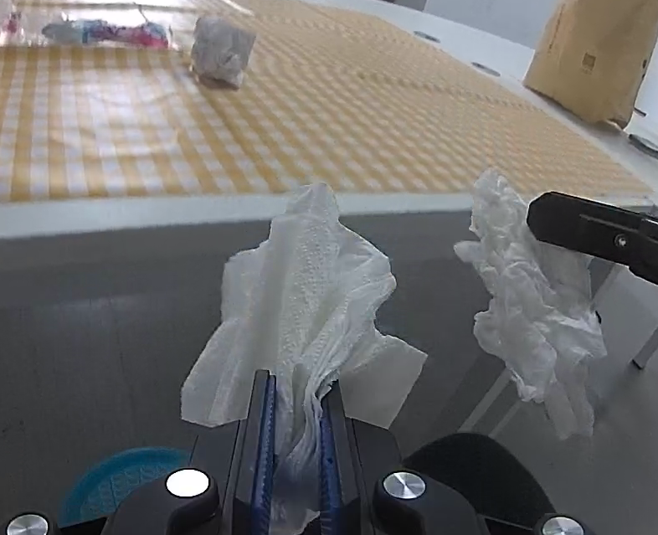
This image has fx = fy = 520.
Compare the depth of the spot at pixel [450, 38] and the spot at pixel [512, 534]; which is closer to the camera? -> The spot at pixel [512, 534]
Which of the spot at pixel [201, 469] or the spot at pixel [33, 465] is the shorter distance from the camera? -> The spot at pixel [201, 469]
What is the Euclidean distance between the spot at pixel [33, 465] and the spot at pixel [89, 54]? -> Approx. 76.1 centimetres
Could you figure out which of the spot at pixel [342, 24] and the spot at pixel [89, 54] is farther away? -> The spot at pixel [342, 24]
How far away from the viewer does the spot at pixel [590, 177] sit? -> Approx. 56.3 centimetres
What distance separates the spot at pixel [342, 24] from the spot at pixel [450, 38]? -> Approx. 42.8 centimetres
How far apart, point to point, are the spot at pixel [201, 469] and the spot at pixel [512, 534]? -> Approx. 5.5 centimetres
